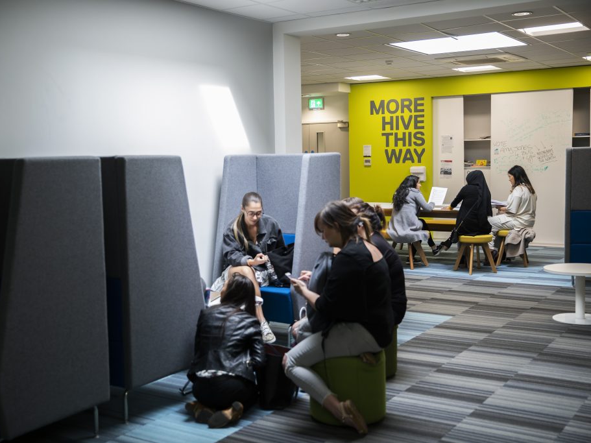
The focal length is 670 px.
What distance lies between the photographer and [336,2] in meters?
6.01

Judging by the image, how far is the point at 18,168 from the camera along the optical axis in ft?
10.9

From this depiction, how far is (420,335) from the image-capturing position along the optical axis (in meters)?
5.86

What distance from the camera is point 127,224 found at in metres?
3.89

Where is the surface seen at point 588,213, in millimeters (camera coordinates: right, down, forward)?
(3250, -94, 7471)

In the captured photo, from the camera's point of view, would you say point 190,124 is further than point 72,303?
Yes

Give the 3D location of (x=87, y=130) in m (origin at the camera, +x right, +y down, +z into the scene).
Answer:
(-1.51, -0.66, 4.83)

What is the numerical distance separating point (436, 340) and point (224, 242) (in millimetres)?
1991

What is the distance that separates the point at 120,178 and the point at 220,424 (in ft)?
5.06

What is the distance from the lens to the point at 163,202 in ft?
13.5

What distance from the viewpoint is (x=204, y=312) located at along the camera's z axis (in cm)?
403

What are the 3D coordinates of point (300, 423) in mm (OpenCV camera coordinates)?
(26, 1178, 3888)

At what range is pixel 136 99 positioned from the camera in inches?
208

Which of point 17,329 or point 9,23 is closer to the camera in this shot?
point 17,329

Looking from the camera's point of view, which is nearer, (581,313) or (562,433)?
(562,433)

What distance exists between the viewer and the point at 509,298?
7.26m

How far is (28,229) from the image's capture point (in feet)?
11.0

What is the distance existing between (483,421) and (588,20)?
5.25 m

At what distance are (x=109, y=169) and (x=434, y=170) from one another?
31.1 ft

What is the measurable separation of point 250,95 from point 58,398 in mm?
3915

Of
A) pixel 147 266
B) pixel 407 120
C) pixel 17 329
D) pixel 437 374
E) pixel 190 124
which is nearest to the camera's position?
pixel 17 329

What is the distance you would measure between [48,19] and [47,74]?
37cm

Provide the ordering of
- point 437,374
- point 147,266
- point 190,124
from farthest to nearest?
1. point 190,124
2. point 437,374
3. point 147,266
